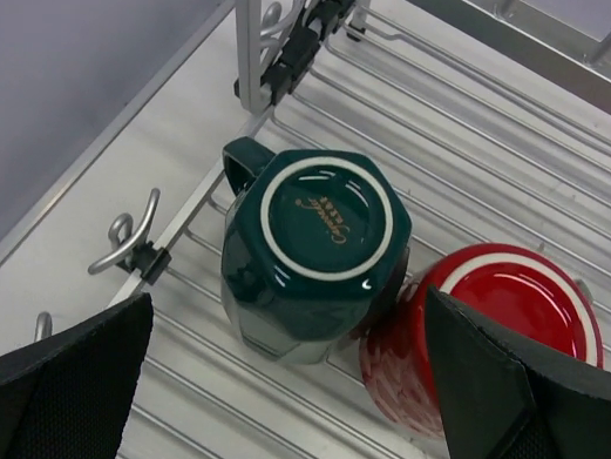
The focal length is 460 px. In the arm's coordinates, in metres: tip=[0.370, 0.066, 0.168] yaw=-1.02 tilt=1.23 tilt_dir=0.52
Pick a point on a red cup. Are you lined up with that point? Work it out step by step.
Red cup: at (509, 283)
Where the gripper would land if lowered straight down: (281, 351)
Offset right in the picture ≈ 0.091 m
Offset up in the picture ≈ 0.025 m
Picture right, in the arm's axes = (cos(yaw), sin(yaw)) = (cos(-1.02), sin(-1.02)) = (0.523, -0.852)
Picture up, in the arm's axes = (-sin(yaw), cos(yaw)) = (0.852, 0.523)
Move = offset right · picture right + offset up · picture up = 0.091 · (0.523, -0.852) + 0.025 · (0.852, 0.523) = (0.069, -0.064) m
Target = tip + move = (0.370, 0.066) + (0.069, -0.064) = (0.439, 0.002) m
Length of the move = √(0.069² + (-0.064)²) = 0.094 m
Lined up (within 0.02 m)? 0.094 ≥ 0.02, so no
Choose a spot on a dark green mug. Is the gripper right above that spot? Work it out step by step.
Dark green mug: at (317, 249)
Where the gripper would land if lowered straight down: (281, 351)
Offset right in the picture ≈ 0.009 m
Offset up in the picture ≈ 0.026 m
Picture right, in the arm's axes = (cos(yaw), sin(yaw)) = (cos(-1.02), sin(-1.02)) = (0.523, -0.852)
Picture up, in the arm's axes = (-sin(yaw), cos(yaw)) = (0.852, 0.523)
Move = offset right · picture right + offset up · picture up = 0.009 · (0.523, -0.852) + 0.026 · (0.852, 0.523) = (0.027, 0.006) m
Target = tip + move = (0.370, 0.066) + (0.027, 0.006) = (0.397, 0.072) m
Length of the move = √(0.027² + 0.006²) = 0.028 m
Lined up (within 0.02 m)? 0.028 ≥ 0.02, so no
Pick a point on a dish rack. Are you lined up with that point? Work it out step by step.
Dish rack: at (240, 441)
Where the gripper would land if lowered straight down: (281, 351)
Offset right in the picture ≈ -0.019 m
Offset up in the picture ≈ -0.035 m
Picture right, in the arm's axes = (cos(yaw), sin(yaw)) = (cos(-1.02), sin(-1.02)) = (0.523, -0.852)
Picture up, in the arm's axes = (-sin(yaw), cos(yaw)) = (0.852, 0.523)
Move = offset right · picture right + offset up · picture up = -0.019 · (0.523, -0.852) + (-0.035) · (0.852, 0.523) = (-0.040, -0.002) m
Target = tip + move = (0.370, 0.066) + (-0.040, -0.002) = (0.330, 0.064) m
Length of the move = √((-0.040)² + (-0.002)²) = 0.040 m
Lined up (within 0.02 m)? 0.040 ≥ 0.02, so no
